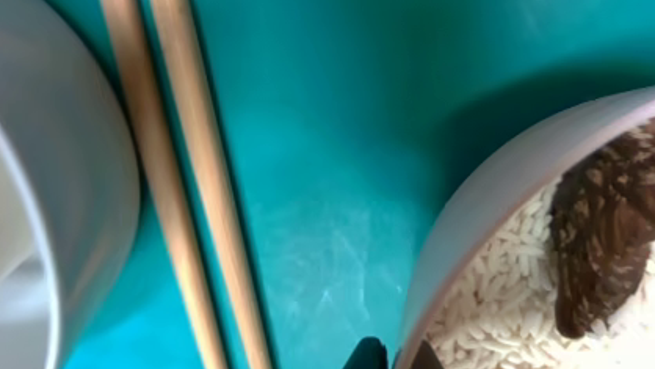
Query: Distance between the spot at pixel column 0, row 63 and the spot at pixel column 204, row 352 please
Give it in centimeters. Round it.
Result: 9 cm.
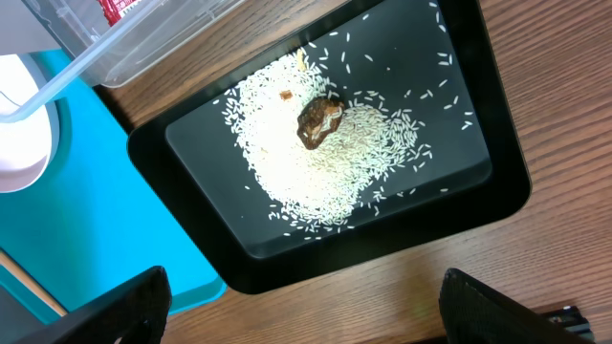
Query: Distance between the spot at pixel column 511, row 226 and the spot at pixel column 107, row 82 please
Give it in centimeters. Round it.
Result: 37 cm.
